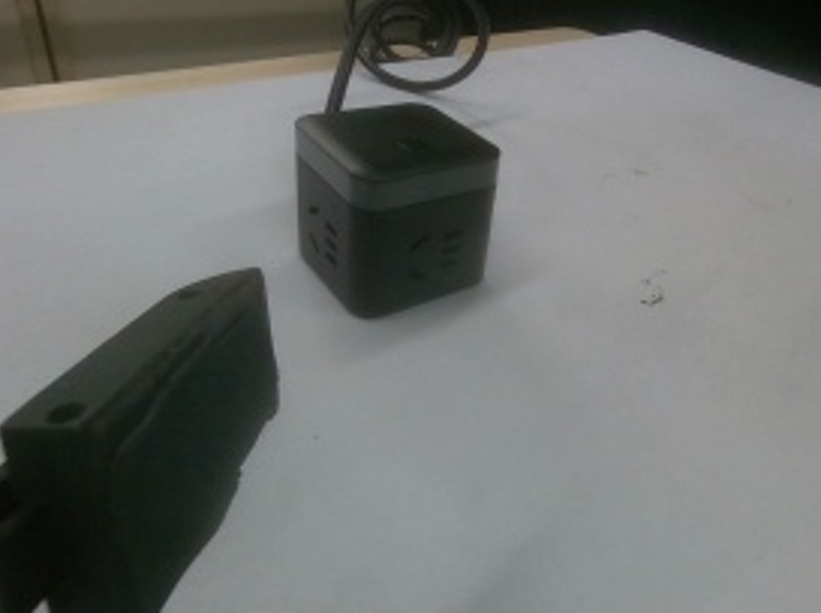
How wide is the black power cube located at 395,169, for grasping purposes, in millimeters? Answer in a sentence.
I'd put it at 72 mm.
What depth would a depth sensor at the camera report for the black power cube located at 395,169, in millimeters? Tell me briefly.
About 213 mm.
